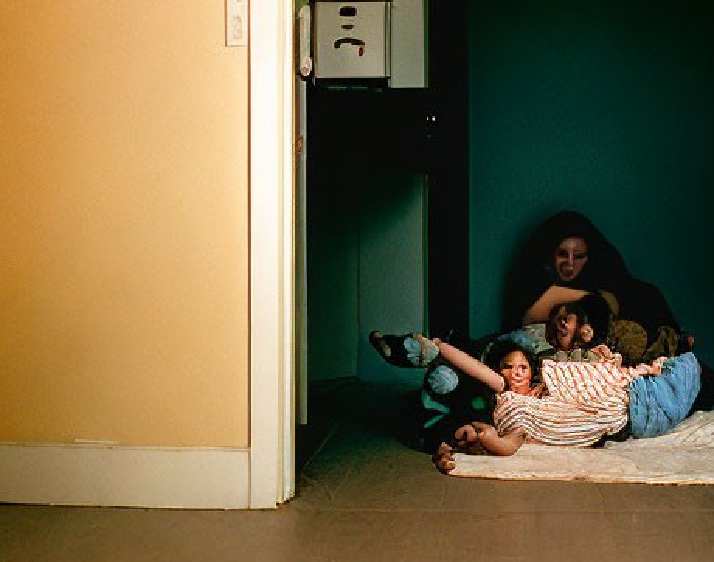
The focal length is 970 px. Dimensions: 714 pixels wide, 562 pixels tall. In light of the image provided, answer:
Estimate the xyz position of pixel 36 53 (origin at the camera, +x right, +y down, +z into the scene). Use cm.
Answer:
(-89, -63, 274)

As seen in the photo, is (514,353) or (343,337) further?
(343,337)

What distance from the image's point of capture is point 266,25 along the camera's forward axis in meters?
2.62

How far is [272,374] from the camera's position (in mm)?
2723

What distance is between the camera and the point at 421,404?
329 centimetres

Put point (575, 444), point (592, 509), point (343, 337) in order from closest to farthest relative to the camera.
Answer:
point (592, 509), point (575, 444), point (343, 337)

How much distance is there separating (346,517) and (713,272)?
8.09ft

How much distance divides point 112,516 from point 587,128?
2.72m

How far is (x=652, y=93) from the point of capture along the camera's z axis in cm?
433

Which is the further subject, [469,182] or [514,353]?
[469,182]

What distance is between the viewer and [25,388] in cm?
282

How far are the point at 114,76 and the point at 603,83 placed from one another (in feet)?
8.07

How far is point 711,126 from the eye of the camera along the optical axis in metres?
4.31

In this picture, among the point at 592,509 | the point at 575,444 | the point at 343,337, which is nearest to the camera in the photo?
the point at 592,509

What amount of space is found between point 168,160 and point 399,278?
5.86ft

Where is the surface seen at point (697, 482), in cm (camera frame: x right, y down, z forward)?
(100, 59, 284)

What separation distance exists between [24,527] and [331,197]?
6.51ft

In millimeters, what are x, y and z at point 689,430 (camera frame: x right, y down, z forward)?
(1133, 509, 3264)

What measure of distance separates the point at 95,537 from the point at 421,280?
6.89 feet

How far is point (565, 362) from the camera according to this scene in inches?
133

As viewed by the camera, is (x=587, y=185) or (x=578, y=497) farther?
(x=587, y=185)

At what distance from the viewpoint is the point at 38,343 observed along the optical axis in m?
2.81

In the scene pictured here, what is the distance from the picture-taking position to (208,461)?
2.76 m
